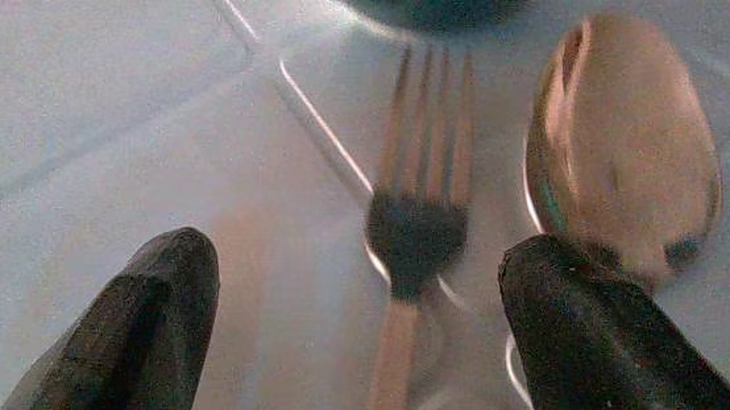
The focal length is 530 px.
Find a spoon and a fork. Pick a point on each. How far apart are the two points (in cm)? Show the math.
Spoon: at (622, 148), depth ≈ 10.6 cm
Fork: at (401, 299), depth ≈ 10.6 cm
Offset in the image plane ≈ 5.4 cm
Depth offset = 10.6 − 10.6 = 0.0 cm
Total distance = √(offset in the image plane² + depth offset²) = √(5.4² + 0.0²) = 5.4 cm
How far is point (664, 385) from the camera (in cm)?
6.1
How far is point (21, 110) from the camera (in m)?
0.154
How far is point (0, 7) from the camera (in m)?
0.191
